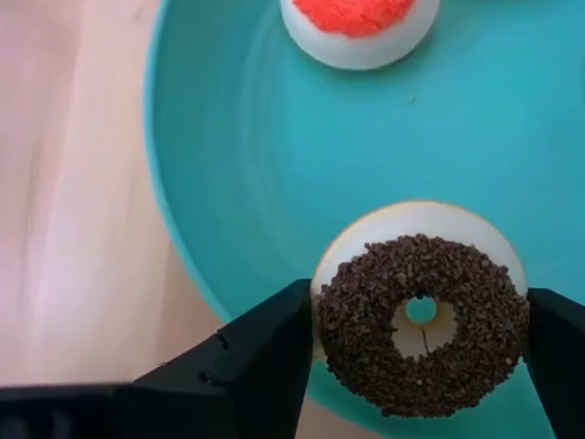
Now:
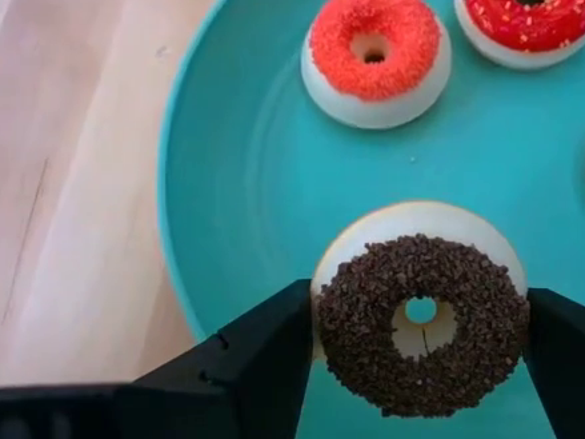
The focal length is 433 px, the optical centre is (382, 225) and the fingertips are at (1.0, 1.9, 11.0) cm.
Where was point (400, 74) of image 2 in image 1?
[387, 3]
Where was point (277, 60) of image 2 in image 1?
[256, 7]
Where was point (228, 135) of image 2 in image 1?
[215, 93]
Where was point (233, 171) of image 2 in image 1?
[226, 132]
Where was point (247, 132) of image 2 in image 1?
[234, 88]
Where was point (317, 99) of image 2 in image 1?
[301, 42]
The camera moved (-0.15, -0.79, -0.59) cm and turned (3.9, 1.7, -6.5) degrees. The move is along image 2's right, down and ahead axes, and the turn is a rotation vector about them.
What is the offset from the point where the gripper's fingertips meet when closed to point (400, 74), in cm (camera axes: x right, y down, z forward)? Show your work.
Same point in image 1: (387, 3)
Lens distortion: small
Corrected for the turn = (387, 3) rotated by (-3.9, -1.7, 6.5) degrees = (397, 40)
Disparity in y = 40 - 74 = -34 px
Pixels from centre = 40 - 225 = -185 px
Depth = (focal length × move down - pixels from centre × move ahead) / disparity = (433 × (-0.79) - (-185) × (-0.59)) / (-34) = (-342.07 - 109.15) / (-34) = -451.22 / (-34) = 13.3 cm
Right of the camera = (x - centre x) × depth / focal length = (400 - 382) × 13.3 / 433 = 0.6 cm
Down from the camera = (y - centre y) × depth / focal length = (74 - 225) × 13.3 / 433 = -4.6 cm
Offset = (right, down, depth) - fingertips = (0.6, -4.6, 13.3) - (1.0, 1.9, 11.0) = (-0.4, -6.5, 2.3) cm
Would closing now pinch that exact spot? no
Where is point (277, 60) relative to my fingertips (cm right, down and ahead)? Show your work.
Same point in image 1: (256, 7)
Lens distortion: small
Corrected for the turn = (256, 7) rotated by (-3.9, -1.7, 6.5) degrees = (270, 28)
Disparity in y = 28 - 60 = -32 px
Pixels from centre = 28 - 225 = -197 px
Depth = (focal length × move down - pixels from centre × move ahead) / disparity = (433 × (-0.79) - (-197) × (-0.59)) / (-32) = (-342.07 - 116.23) / (-32) = -458.3 / (-32) = 14.3 cm
Right of the camera = (x - centre x) × depth / focal length = (277 - 382) × 14.3 / 433 = -3.5 cm
Down from the camera = (y - centre y) × depth / focal length = (60 - 225) × 14.3 / 433 = -5.4 cm
Offset = (right, down, depth) - fingertips = (-3.5, -5.4, 14.3) - (1.0, 1.9, 11.0) = (-4.5, -7.3, 3.3) cm
Would closing now pinch that exact spot? no
